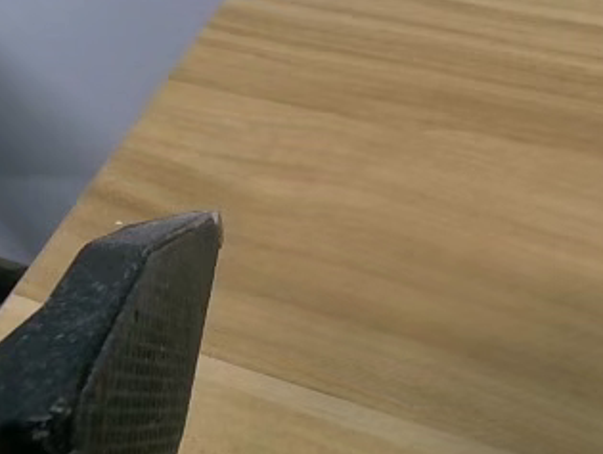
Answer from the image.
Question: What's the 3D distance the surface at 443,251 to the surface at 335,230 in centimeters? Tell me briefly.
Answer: Close to 3.0 centimetres.

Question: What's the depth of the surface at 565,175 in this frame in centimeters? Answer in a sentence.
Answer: It's 19.4 centimetres away.

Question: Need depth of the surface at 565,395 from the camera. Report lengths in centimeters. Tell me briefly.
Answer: Approximately 15.9 centimetres.

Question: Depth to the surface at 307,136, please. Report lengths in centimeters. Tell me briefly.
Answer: 22.7 centimetres or so.

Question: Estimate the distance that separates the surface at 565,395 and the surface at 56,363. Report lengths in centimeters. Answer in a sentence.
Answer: I get 12.1 centimetres.

